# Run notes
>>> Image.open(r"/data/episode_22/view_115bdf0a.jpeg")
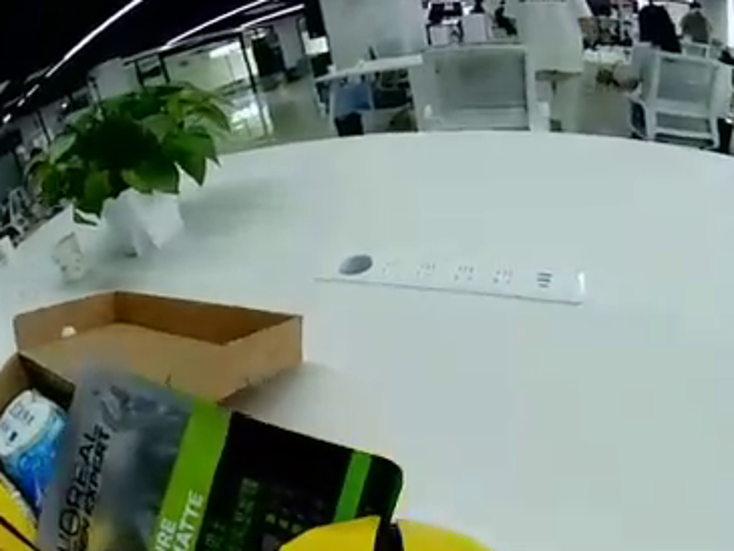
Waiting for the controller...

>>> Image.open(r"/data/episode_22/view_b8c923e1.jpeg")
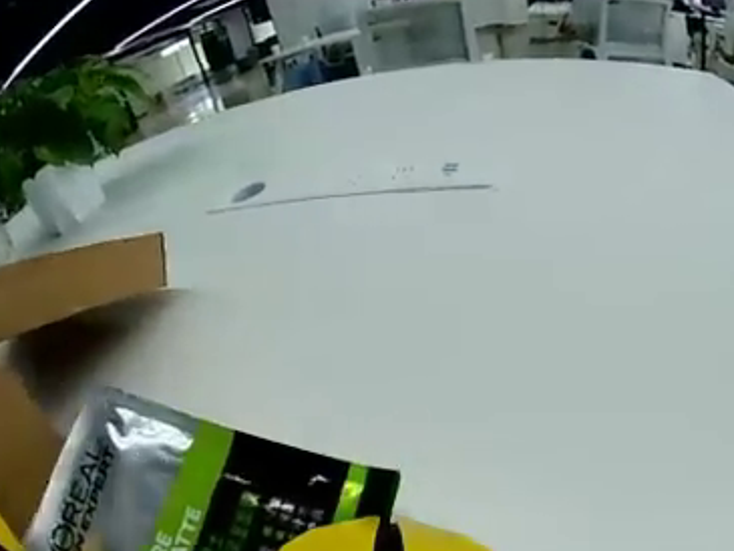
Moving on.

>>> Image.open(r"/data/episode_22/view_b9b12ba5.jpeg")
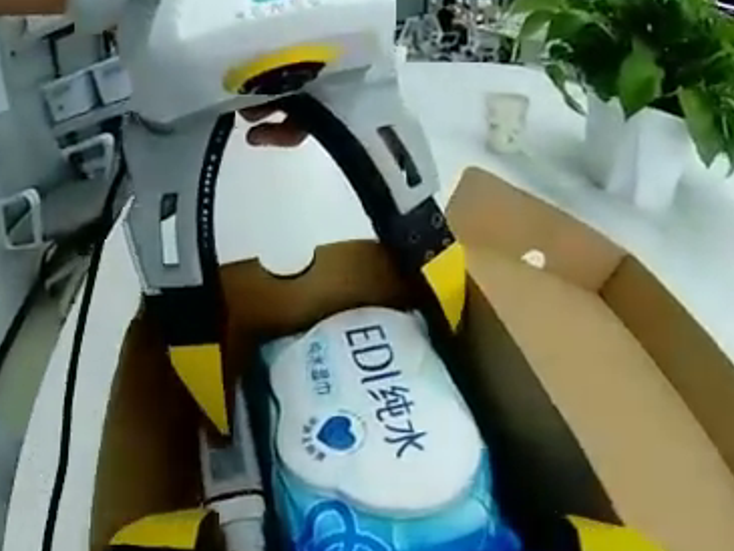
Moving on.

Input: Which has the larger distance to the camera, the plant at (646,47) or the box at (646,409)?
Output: plant
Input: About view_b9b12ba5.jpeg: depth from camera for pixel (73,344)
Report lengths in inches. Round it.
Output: 11
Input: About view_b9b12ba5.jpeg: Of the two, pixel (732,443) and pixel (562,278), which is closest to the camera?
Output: pixel (732,443)
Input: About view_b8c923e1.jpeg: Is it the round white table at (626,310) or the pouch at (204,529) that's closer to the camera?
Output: pouch
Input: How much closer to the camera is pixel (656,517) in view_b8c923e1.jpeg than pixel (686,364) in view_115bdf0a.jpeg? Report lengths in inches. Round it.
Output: 7
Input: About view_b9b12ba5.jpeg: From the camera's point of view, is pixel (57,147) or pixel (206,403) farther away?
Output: pixel (57,147)
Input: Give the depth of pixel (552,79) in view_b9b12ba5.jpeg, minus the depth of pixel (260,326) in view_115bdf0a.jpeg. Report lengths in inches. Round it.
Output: 7
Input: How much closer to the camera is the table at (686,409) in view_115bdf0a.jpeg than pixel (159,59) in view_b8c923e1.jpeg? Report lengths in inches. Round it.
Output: 197
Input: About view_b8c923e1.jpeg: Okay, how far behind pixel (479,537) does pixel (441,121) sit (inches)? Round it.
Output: 14
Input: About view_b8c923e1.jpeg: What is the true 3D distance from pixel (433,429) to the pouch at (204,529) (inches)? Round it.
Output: 4
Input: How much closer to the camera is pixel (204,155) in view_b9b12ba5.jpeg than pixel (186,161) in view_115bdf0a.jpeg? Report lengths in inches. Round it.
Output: 21
